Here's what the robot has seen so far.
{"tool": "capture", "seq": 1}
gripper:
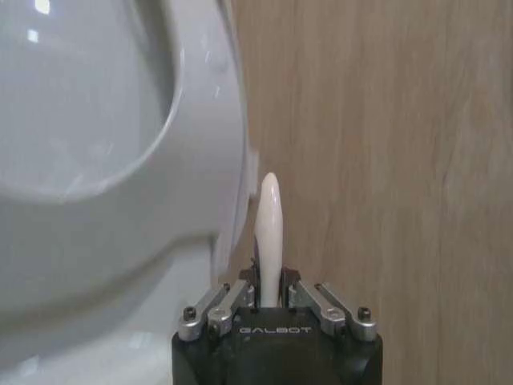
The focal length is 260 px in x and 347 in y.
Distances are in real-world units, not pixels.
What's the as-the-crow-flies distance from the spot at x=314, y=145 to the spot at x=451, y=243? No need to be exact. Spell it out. Twenty-five centimetres.
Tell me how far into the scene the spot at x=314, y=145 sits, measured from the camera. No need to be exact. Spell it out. Fifty centimetres.
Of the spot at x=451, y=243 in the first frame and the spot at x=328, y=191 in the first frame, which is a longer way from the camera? The spot at x=328, y=191 in the first frame.
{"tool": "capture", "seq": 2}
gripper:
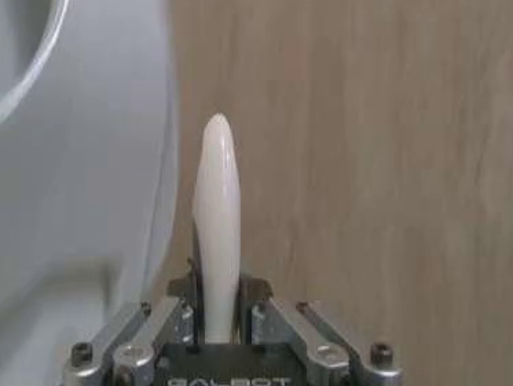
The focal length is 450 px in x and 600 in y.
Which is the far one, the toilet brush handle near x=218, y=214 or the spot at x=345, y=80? The spot at x=345, y=80.
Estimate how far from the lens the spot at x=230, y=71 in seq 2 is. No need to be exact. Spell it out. Fifty-three centimetres.
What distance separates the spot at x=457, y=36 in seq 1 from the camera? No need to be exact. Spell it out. Thirty-six centimetres.
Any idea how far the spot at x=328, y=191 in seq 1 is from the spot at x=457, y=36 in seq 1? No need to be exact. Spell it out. Twenty-five centimetres.
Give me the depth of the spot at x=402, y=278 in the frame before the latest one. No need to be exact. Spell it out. Forty-one centimetres.
